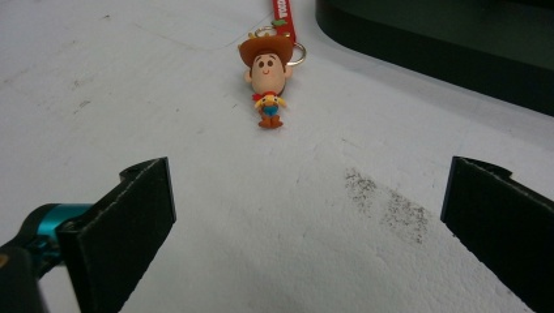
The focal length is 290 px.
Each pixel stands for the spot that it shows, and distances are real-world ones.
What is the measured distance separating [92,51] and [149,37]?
0.057 meters

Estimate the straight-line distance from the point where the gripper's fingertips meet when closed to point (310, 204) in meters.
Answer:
0.056

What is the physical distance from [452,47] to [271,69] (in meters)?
0.124

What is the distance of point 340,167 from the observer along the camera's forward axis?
0.175 meters

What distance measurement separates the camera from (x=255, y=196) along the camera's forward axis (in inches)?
6.64

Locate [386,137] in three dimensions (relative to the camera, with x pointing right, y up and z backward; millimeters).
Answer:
(71, 12, -185)

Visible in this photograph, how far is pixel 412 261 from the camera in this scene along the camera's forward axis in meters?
0.140

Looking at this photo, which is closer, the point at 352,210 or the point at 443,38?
the point at 352,210

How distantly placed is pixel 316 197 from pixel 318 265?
38 mm

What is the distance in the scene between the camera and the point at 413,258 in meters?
0.141

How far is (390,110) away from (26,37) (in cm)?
38.0

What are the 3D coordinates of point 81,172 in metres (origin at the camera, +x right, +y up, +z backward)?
(-0.132, -0.011, -0.190)

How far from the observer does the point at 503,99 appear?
193 millimetres

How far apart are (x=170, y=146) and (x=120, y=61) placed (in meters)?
0.126

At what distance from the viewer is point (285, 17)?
268 millimetres

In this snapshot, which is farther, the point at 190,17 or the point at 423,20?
the point at 190,17

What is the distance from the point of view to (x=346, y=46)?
243mm

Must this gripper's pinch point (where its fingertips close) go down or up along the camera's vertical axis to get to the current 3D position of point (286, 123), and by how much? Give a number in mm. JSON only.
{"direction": "up", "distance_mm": 30}

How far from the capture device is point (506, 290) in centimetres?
13.0

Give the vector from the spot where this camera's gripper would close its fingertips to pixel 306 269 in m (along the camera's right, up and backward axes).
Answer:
(0.006, -0.050, -0.030)

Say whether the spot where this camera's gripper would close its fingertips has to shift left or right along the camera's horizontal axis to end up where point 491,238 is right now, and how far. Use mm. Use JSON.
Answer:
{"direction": "right", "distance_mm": 49}

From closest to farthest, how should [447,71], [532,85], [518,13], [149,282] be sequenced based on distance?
[149,282]
[532,85]
[447,71]
[518,13]

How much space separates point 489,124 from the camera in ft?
0.603

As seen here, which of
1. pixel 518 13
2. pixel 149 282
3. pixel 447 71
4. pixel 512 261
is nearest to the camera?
pixel 512 261

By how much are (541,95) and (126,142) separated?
278 millimetres

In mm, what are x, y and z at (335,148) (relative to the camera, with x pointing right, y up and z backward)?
(38, 5, -184)

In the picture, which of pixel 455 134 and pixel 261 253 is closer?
pixel 261 253
